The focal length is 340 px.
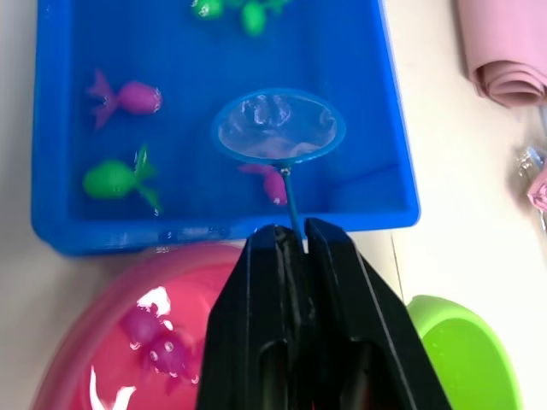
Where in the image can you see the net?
[279, 127]

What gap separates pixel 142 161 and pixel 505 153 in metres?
0.477

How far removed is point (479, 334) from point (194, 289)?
0.178 m

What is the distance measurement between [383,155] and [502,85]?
1.104ft

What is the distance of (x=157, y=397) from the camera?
0.183 meters

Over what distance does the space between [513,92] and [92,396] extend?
0.575 metres

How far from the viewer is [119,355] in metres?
0.179

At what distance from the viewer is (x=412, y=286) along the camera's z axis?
1.030 feet

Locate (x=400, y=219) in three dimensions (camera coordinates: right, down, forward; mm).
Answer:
(80, 11, 211)

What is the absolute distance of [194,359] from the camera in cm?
18.7

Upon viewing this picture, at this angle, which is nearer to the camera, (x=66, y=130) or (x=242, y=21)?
(x=66, y=130)

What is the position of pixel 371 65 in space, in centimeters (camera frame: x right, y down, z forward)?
(6.8, -9.6, 23.3)

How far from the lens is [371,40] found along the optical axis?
0.763 feet

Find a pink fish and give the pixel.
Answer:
(273, 184)

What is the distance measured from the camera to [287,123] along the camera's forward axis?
0.647ft

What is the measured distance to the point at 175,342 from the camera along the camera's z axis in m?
0.184

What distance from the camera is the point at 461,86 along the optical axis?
43.5cm

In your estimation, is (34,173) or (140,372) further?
(140,372)
